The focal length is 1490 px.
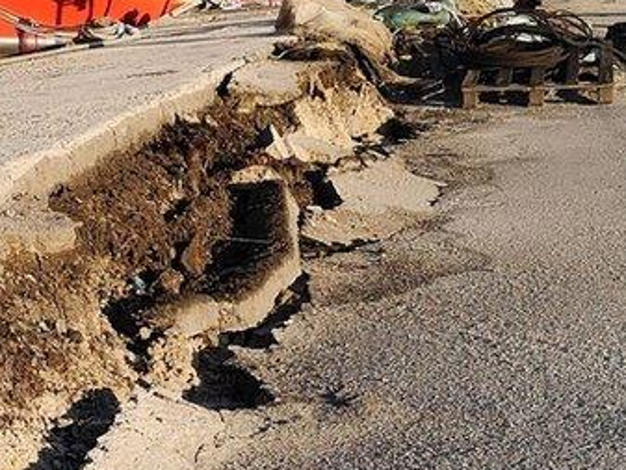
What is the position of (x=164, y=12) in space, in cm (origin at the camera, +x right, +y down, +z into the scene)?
(-179, -269, 1797)

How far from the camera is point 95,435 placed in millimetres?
3754

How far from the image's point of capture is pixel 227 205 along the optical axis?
232 inches

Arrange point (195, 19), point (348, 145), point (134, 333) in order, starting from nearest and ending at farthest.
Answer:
point (134, 333), point (348, 145), point (195, 19)

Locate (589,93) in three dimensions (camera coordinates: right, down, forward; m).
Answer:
(1.74, -0.89, 9.39)

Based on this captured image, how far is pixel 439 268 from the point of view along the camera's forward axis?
527 centimetres

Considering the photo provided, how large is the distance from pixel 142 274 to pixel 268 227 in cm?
63

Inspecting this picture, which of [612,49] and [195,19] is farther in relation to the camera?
[195,19]

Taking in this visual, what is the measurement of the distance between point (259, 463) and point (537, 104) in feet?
20.2

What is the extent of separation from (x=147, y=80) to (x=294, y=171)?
1802 mm

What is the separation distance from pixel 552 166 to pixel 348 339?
120 inches

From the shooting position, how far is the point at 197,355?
172 inches

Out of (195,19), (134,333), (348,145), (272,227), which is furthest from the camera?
(195,19)

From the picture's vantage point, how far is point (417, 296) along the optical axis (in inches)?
193

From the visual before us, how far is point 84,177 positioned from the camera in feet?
18.8

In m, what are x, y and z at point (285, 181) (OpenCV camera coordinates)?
(-0.12, -0.23, 6.35)

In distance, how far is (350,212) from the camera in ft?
20.4

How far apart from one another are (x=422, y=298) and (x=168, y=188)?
1.57m

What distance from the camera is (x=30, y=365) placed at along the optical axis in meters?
3.91

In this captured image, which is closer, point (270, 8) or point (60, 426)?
point (60, 426)

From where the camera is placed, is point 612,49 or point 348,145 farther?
point 612,49

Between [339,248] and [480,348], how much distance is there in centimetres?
138

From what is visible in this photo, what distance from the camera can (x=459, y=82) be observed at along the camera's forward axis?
31.2 ft
